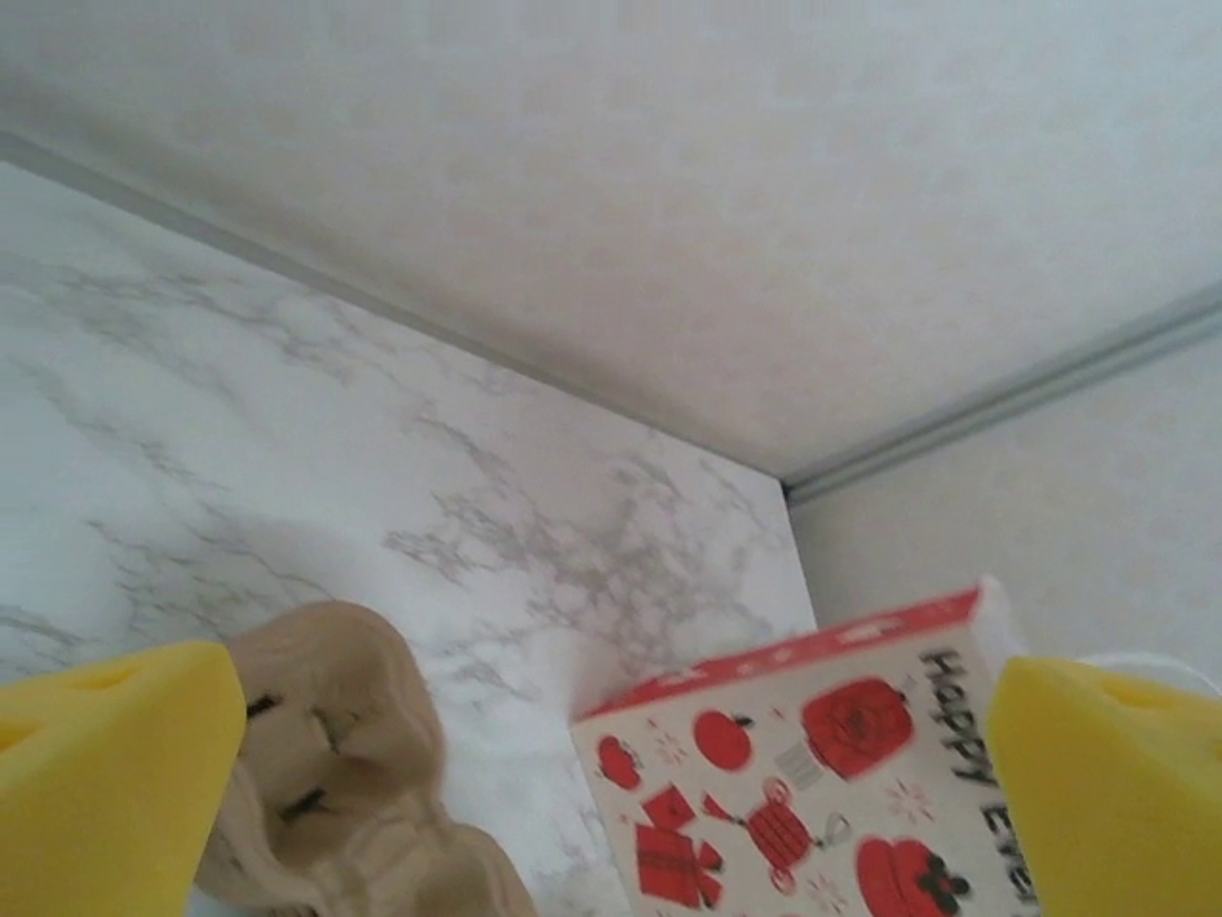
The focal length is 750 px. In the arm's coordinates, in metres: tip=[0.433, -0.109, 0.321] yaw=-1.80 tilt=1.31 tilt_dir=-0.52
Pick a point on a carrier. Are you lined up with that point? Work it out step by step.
Carrier: pixel (327, 784)
Where the gripper would land, going straight down: left of the picture
Offset right in the picture: about 0.103 m
Offset up in the picture: about 0.053 m
Picture right, in the arm's axes = (cos(yaw), sin(yaw)) = (cos(-1.80), sin(-1.80)) = (-0.227, -0.974)
Picture up, in the arm's axes = (-sin(yaw), cos(yaw)) = (0.974, -0.227)
Move = offset right * picture right + offset up * picture up = 0.103 * (-0.227, -0.974) + 0.053 * (0.974, -0.227) = (0.028, -0.112) m
Goal = tip + move = (0.433, -0.109) + (0.028, -0.112) = (0.461, -0.221) m
Length of the move = sqrt(0.028^2 + (-0.112)^2) = 0.115 m
Lined up (within 0.02 m)? 0.115 >= 0.02, so no
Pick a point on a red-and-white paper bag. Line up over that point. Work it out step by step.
Red-and-white paper bag: pixel (821, 784)
Where the gripper would land, going straight down: left of the picture
Offset right in the picture: about 0.321 m
Offset up in the picture: about 0.076 m
Picture right, in the arm's axes = (cos(yaw), sin(yaw)) = (cos(-1.80), sin(-1.80)) = (-0.227, -0.974)
Picture up, in the arm's axes = (-sin(yaw), cos(yaw)) = (0.974, -0.227)
Move = offset right * picture right + offset up * picture up = 0.321 * (-0.227, -0.974) + 0.076 * (0.974, -0.227) = (0.001, -0.330) m
Goal = tip + move = (0.433, -0.109) + (0.001, -0.330) = (0.434, -0.439) m
Length of the move = sqrt(0.001^2 + (-0.330)^2) = 0.330 m
Lined up already (within 0.02 m)? 0.330 >= 0.02, so no
